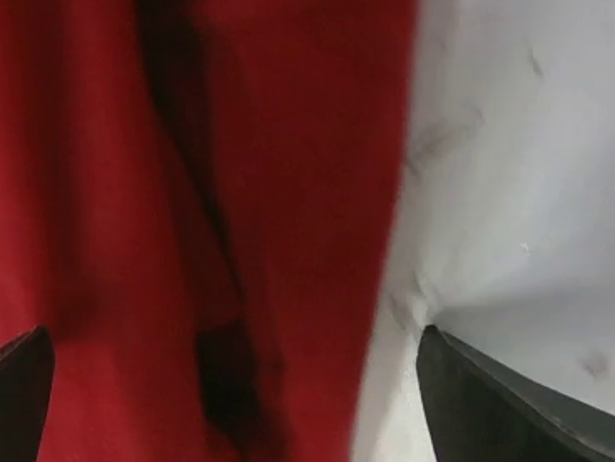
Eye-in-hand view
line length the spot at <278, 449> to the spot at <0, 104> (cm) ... 11
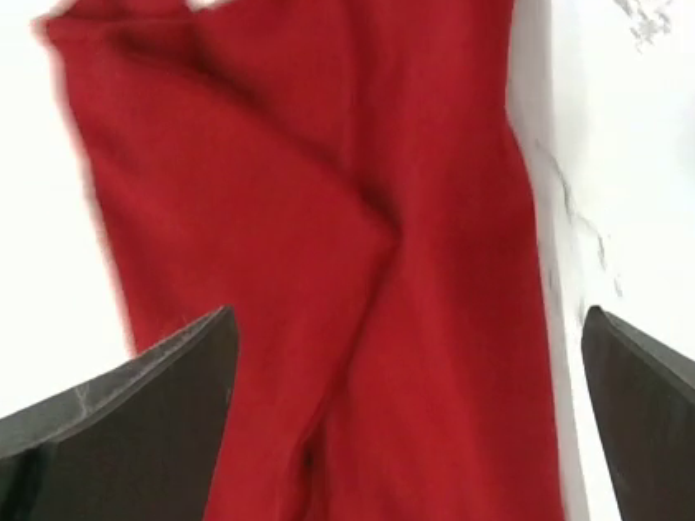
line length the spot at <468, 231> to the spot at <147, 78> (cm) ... 17
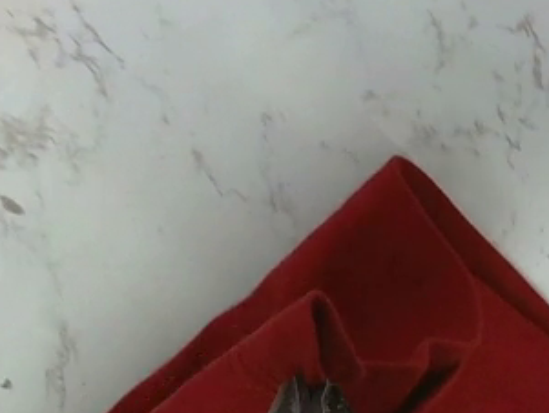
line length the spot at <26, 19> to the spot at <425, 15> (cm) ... 16
